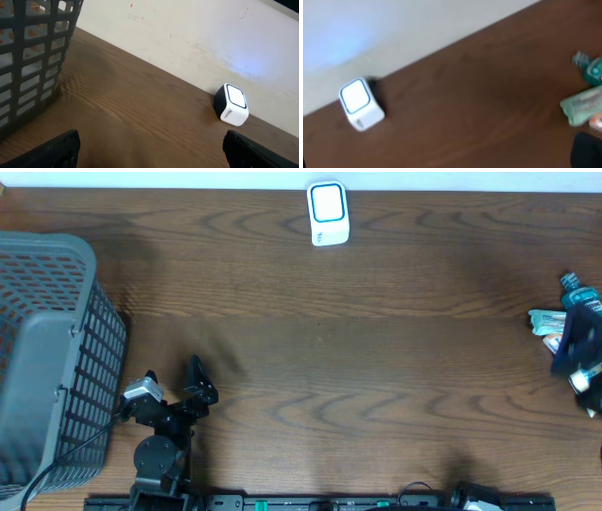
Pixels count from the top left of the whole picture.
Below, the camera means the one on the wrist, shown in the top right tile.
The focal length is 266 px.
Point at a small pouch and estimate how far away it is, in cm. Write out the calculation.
Location: (591, 107)
Endpoints: (589, 88), (599, 112)
Size in pixels = sqrt((599 - 589)^2 + (112 - 88)^2) = 26 px
True size ≈ 5.4 cm
Distance = focal length * true size / size in pixels = 266 * 5.4 / 26 = 55.2 cm
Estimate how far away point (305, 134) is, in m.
0.826
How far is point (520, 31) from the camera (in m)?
0.779
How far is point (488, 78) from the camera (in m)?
0.714
